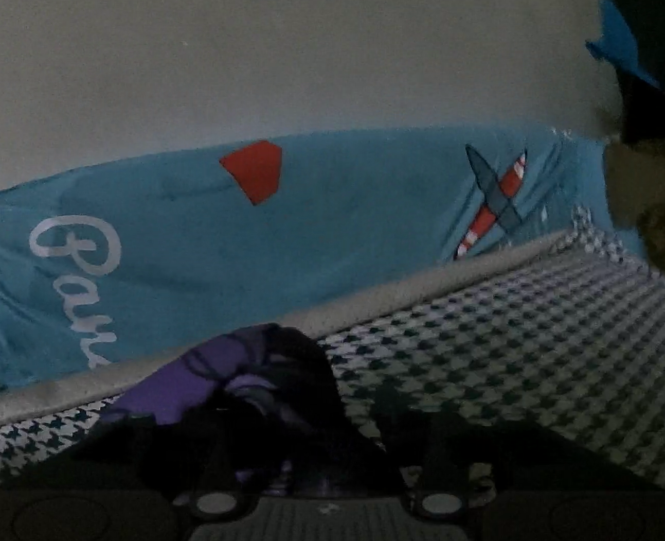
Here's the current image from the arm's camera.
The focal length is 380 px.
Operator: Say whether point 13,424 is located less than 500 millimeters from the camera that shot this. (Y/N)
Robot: Y
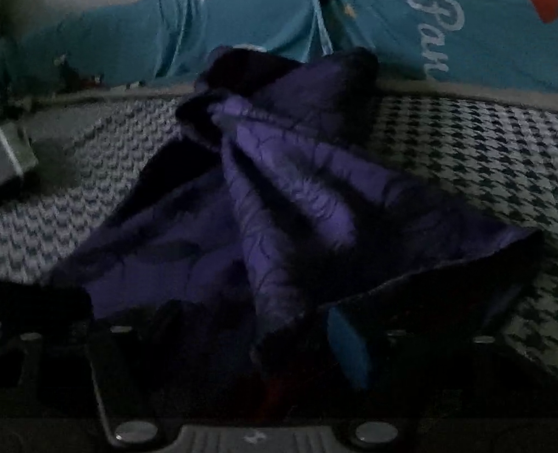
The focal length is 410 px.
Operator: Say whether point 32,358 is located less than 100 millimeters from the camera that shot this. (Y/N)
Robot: Y
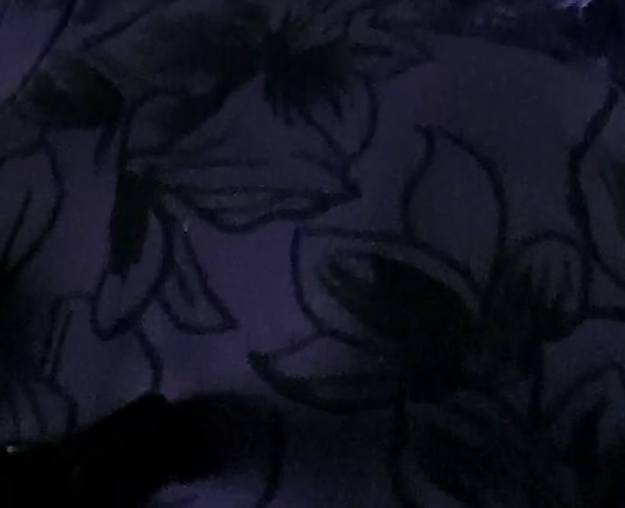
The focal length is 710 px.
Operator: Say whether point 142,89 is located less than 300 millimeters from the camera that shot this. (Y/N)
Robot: Y
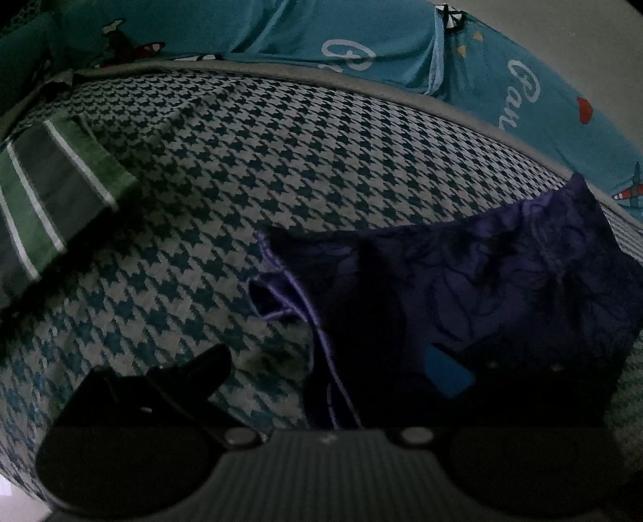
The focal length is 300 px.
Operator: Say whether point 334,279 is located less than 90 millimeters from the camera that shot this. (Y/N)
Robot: N
